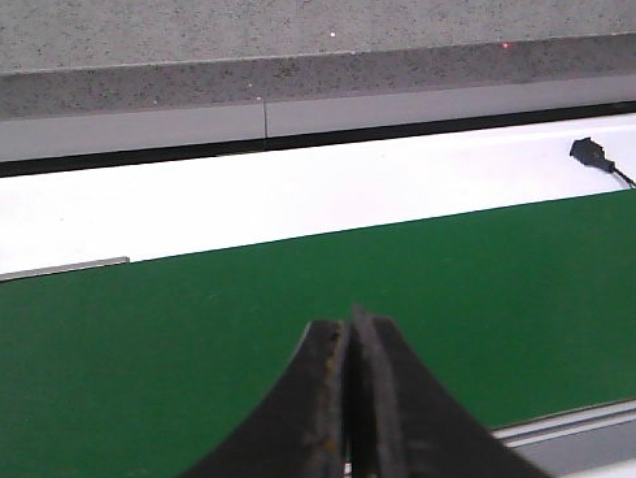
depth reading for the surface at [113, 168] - 56.0 cm
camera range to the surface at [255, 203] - 53.1 cm
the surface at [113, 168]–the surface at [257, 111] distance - 13.4 cm
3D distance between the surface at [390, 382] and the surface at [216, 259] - 30.5 cm
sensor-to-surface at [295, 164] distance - 56.9 cm
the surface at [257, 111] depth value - 55.7 cm
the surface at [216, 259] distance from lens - 38.9 cm
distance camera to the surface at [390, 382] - 9.3 cm
